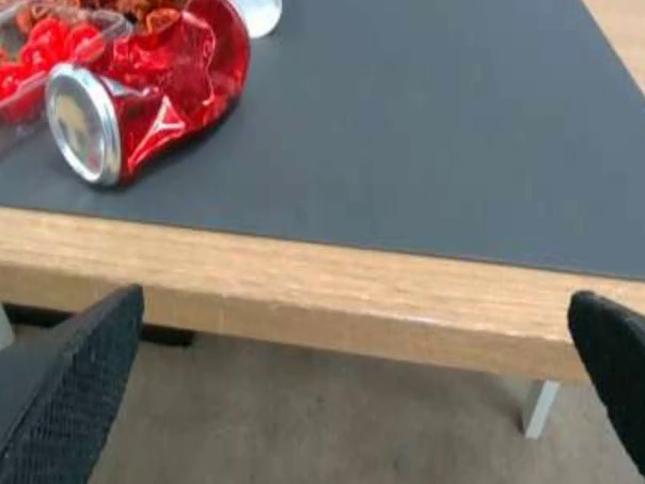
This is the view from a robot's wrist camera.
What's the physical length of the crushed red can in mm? 127 millimetres.
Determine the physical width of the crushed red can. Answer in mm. 63 millimetres.
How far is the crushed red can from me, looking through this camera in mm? 295 millimetres.
